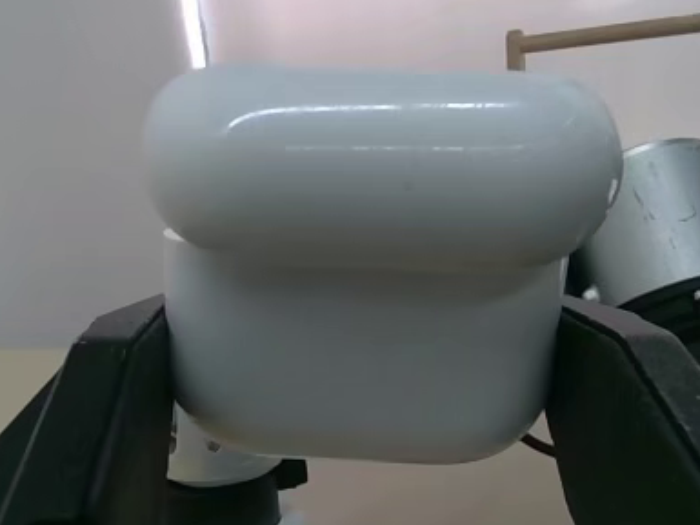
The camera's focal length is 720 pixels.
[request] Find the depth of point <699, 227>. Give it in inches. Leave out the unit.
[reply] 10
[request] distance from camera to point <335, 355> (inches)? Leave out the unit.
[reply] 3
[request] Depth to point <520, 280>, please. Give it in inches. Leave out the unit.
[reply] 3
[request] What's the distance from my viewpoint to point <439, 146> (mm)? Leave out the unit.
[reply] 74
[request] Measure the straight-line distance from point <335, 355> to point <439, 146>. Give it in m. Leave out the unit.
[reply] 0.03
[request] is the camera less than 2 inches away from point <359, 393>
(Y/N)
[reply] N
